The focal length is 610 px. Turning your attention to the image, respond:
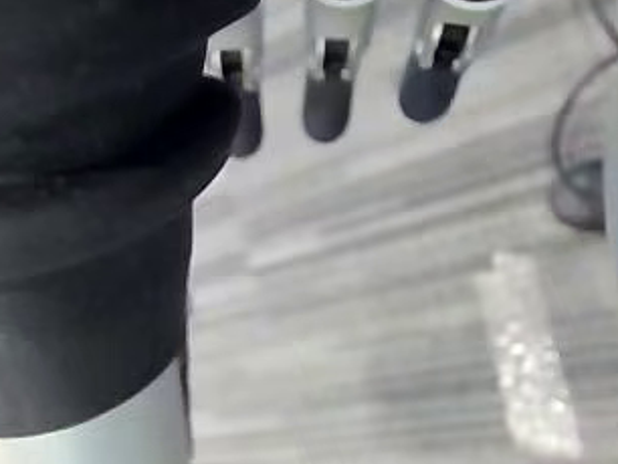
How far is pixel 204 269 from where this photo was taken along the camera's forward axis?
29.92 inches

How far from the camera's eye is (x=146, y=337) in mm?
71

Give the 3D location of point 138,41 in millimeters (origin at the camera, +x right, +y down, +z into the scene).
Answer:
(-14, -16, 50)

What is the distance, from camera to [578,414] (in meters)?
0.59

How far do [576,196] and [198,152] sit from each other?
1.903ft

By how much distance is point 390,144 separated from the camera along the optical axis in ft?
2.16

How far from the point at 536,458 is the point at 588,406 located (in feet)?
0.24

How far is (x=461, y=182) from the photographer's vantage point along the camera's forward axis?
62.8cm

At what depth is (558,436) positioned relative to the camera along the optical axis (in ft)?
1.97

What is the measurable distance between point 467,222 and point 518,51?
175mm

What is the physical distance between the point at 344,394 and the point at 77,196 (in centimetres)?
66.2

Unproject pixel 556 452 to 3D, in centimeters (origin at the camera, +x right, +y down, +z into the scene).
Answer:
(23.3, 20.7, 60.1)

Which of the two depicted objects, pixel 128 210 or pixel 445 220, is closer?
pixel 128 210

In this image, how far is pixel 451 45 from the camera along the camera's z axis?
175 millimetres

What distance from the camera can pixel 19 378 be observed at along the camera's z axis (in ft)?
0.21

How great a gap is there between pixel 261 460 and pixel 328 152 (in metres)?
0.37

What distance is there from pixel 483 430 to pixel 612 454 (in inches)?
4.44

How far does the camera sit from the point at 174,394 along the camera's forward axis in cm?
7.9

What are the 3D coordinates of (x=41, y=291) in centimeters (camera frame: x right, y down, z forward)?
(-2.6, 0.6, 6.0)

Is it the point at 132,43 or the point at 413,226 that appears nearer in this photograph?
the point at 132,43

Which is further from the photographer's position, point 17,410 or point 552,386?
point 552,386
